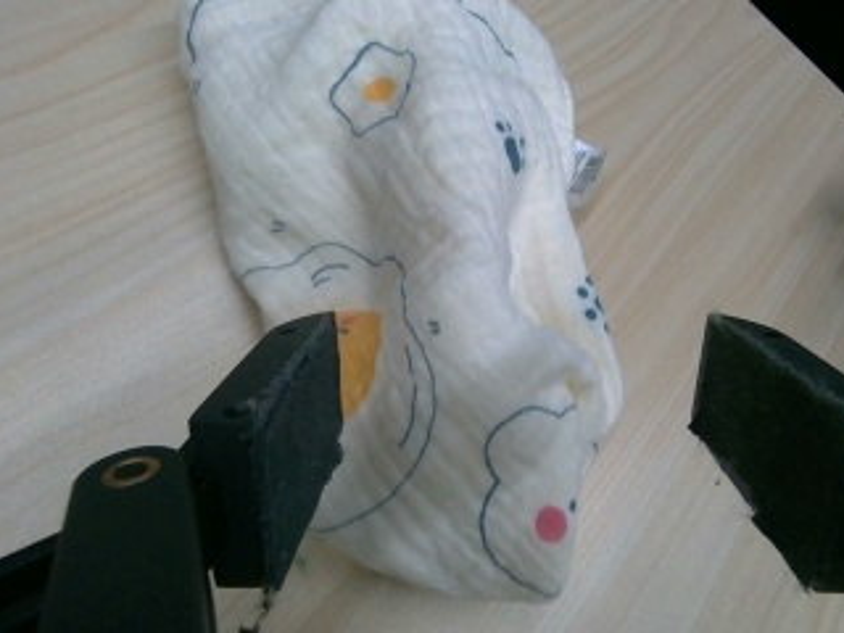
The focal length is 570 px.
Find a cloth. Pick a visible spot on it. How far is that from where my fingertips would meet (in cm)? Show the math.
Where the fingertips would meet: at (518, 354), depth ~ 11.4 cm
Cloth: at (439, 304), depth ~ 12.6 cm
Forward = object depth - fingertip depth = 12.6 - 11.4 = 1.2 cm
Right of the fingertips ~ -1.6 cm
Down from the fingertips ~ -1.0 cm
Total distance = sqrt(forward**2 + right**2 + down**2) = sqrt(1.2**2 + (-1.6)**2 + (-1.0)**2) = 2.2 cm
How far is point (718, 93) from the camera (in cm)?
29.9
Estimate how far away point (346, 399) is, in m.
0.138
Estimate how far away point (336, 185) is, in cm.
16.1
